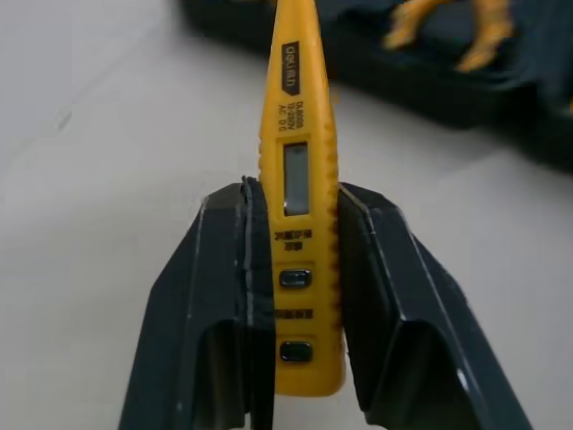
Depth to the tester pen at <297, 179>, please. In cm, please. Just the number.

8.6

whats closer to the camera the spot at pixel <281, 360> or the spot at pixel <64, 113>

spot at pixel <281, 360>

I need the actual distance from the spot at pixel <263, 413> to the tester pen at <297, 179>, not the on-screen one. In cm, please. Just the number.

4.5

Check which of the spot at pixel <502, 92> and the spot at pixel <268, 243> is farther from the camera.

spot at pixel <502, 92>

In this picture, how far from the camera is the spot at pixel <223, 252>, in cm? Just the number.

6.3

